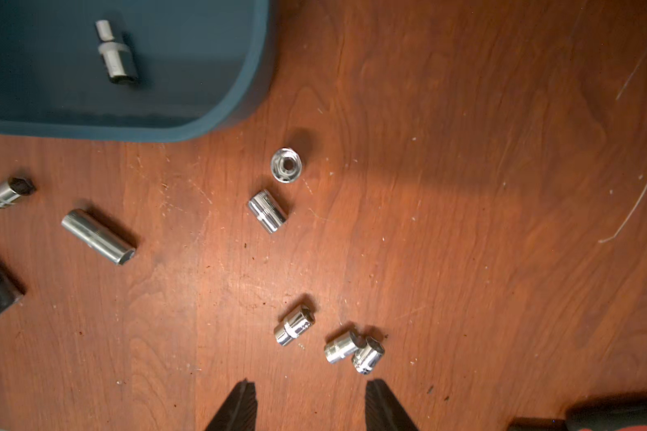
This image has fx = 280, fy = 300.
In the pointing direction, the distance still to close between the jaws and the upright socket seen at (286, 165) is 4.5in.
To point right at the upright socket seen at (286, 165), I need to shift 0.8in left and 2.0in up.
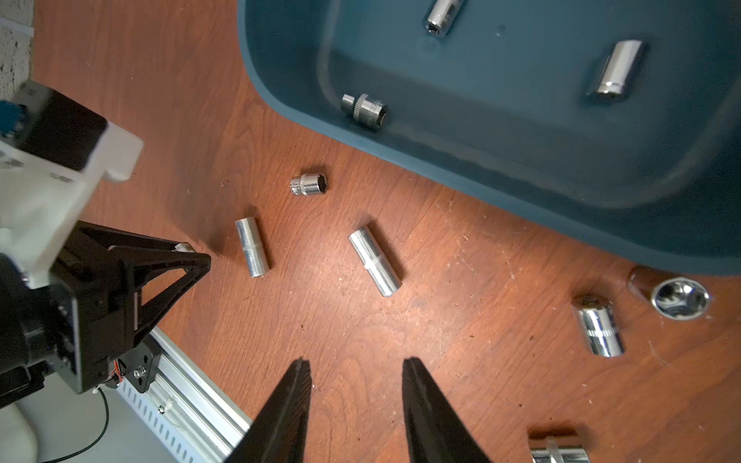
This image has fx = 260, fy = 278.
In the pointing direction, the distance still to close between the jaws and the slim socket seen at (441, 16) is 4.6in.
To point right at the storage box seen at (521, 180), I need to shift 3.6in right and 1.8in up.
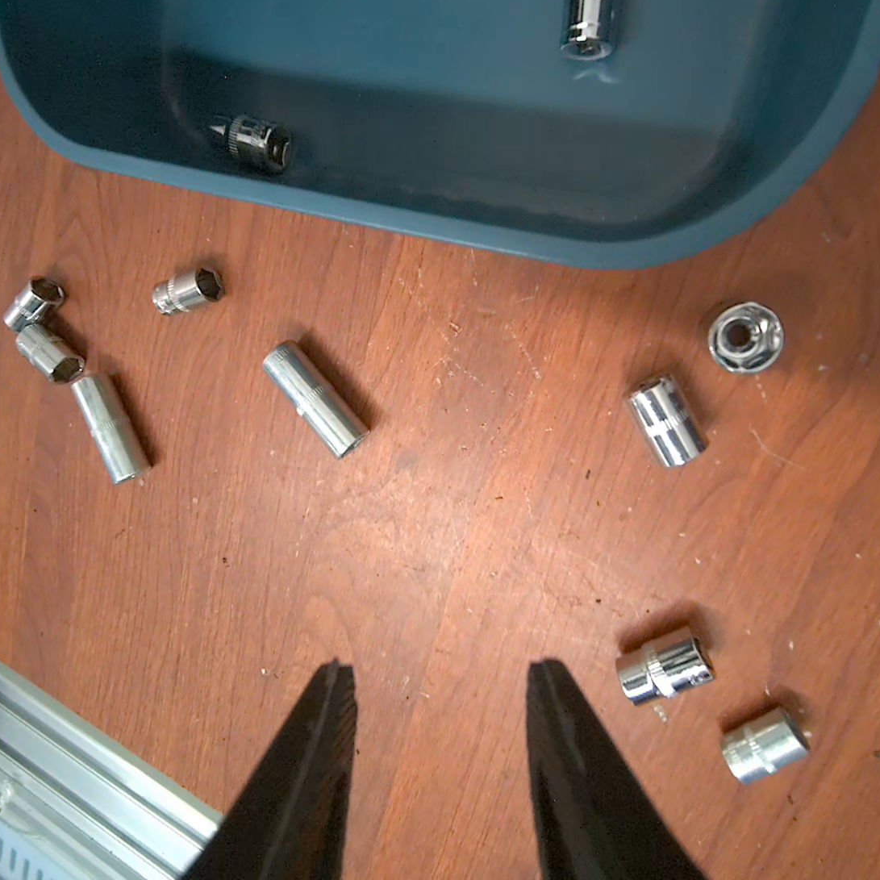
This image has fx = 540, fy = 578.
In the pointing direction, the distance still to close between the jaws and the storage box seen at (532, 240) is 2.5in.
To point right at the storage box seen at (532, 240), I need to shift 0.7in right and 2.4in up.
